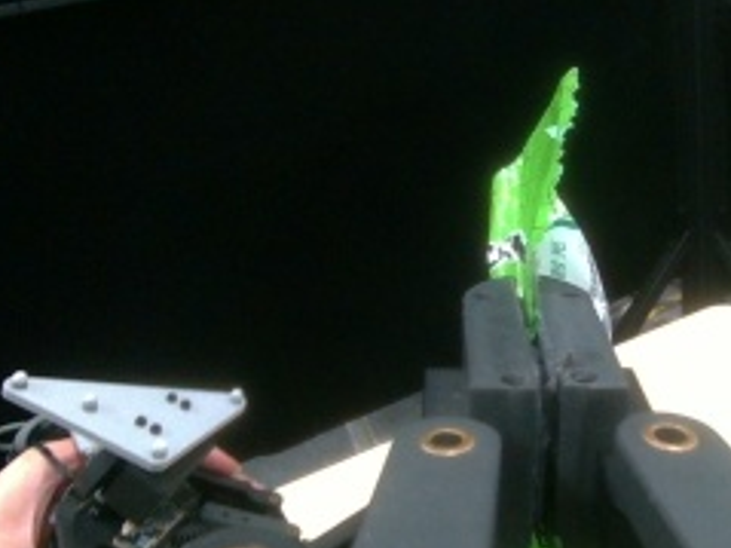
Operator: Does pixel 359,130 appear closer to the camera than pixel 478,451 in this picture?
[a] Yes
[b] No
Robot: [b]
Operator: Please estimate how far pixel 359,130 lies from pixel 105,127.
Robot: 0.4 m.
Operator: What's the depth to pixel 221,32?
[a] 2.1 m
[b] 1.1 m
Robot: [b]
Operator: Let me check the distance from pixel 221,32 to pixel 689,142.
[a] 1.5 m
[b] 0.6 m
[c] 0.9 m
[d] 2.3 m
Robot: [c]
Operator: How far is pixel 310,255 to pixel 478,451?
[a] 1.2 m
[b] 2.0 m
[c] 0.7 m
Robot: [a]
Operator: So how far away from us is pixel 689,142 in this picture?
[a] 2.1 m
[b] 1.3 m
Robot: [b]
Operator: how far away is pixel 310,255 from the camera in this shot
[a] 2.8 m
[b] 1.3 m
[c] 0.6 m
[d] 0.3 m
Robot: [b]
